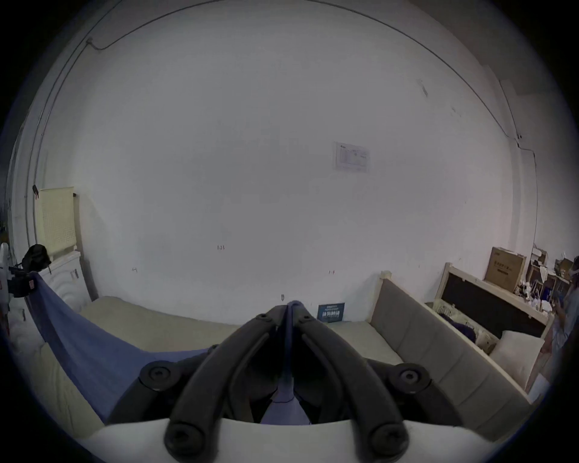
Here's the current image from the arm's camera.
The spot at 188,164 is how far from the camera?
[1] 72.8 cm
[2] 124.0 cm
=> [1] 72.8 cm
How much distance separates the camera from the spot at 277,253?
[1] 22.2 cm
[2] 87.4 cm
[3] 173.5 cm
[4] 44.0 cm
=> [2] 87.4 cm
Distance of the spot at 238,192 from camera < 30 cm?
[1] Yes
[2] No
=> [2] No
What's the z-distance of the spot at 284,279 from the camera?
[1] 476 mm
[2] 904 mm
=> [2] 904 mm
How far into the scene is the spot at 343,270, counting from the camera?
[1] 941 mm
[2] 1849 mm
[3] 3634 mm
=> [1] 941 mm
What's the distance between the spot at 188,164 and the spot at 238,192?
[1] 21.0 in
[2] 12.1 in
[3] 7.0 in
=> [2] 12.1 in
